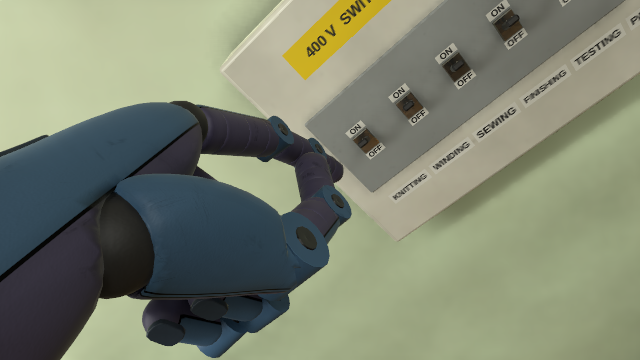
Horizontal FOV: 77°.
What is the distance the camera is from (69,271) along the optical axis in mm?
68

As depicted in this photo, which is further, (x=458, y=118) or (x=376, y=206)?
(x=376, y=206)

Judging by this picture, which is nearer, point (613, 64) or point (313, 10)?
point (313, 10)

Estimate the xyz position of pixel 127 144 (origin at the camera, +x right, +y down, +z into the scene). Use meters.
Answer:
(-0.045, -0.008, 0.094)

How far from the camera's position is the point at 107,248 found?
0.255ft

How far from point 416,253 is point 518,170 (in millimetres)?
227

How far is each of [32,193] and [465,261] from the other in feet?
2.552

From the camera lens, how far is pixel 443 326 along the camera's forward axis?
0.845 meters

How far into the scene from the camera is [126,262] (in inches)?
3.13

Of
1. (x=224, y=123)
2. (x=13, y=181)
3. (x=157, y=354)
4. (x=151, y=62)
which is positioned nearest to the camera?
(x=13, y=181)

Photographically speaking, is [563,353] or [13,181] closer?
[13,181]

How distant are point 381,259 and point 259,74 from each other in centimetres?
42.4

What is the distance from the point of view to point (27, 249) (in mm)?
64

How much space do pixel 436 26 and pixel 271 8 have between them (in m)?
0.217

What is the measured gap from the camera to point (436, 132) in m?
0.528

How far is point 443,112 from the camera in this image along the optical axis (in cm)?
51.5

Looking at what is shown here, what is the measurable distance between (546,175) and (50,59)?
2.544ft

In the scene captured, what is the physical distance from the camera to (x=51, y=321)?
0.064 metres

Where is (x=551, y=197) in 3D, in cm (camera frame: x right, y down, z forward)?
(39.9, 3.0, 69.9)

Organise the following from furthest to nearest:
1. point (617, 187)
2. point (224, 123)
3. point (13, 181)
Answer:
point (617, 187), point (224, 123), point (13, 181)

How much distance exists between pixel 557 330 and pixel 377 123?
26.68 inches

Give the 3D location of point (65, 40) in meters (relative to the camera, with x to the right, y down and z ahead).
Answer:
(-0.344, -0.188, 0.548)

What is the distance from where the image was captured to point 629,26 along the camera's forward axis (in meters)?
0.477
